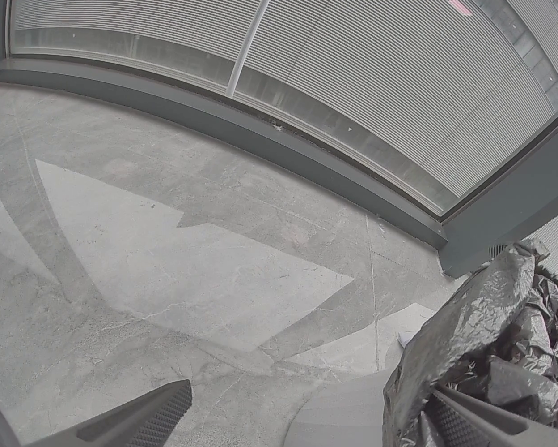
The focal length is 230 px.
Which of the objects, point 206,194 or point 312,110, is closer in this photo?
point 206,194

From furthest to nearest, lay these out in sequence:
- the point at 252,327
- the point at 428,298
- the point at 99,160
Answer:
the point at 428,298 > the point at 99,160 > the point at 252,327

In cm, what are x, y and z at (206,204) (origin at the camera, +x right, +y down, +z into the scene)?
(-10.7, -3.0, 34.5)

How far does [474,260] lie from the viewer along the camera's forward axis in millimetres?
454

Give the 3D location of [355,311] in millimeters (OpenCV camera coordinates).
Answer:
(117, 132, 327)

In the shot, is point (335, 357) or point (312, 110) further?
point (312, 110)

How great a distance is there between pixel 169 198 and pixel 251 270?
0.159 meters

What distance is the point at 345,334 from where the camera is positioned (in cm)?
29.4

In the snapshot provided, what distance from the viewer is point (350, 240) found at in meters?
0.425

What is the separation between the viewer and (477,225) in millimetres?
460

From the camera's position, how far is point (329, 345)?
0.900 feet

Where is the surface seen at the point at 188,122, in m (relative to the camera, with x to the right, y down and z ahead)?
(-0.177, -0.202, 0.443)

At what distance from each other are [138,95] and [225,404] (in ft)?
1.769

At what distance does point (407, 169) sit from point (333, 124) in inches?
8.29

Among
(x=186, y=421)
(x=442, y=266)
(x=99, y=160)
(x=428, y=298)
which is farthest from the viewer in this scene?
(x=442, y=266)

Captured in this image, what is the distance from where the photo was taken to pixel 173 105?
42.2cm

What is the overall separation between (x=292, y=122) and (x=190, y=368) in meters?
0.489

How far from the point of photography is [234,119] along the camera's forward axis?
0.450 meters

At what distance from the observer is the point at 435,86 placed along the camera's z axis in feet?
1.272

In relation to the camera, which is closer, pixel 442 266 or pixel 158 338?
pixel 158 338

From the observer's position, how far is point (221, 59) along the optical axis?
0.432 metres

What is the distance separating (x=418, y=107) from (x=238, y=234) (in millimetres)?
444

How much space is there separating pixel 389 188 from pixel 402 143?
114mm
